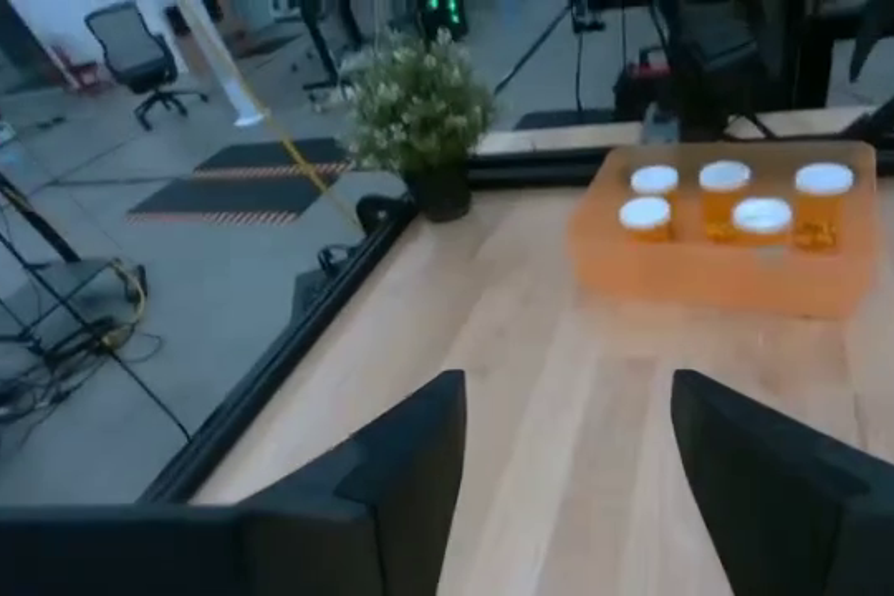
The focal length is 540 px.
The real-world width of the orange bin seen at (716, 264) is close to 0.25 meters.
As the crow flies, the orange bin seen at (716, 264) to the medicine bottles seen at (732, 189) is 0.10 meters.
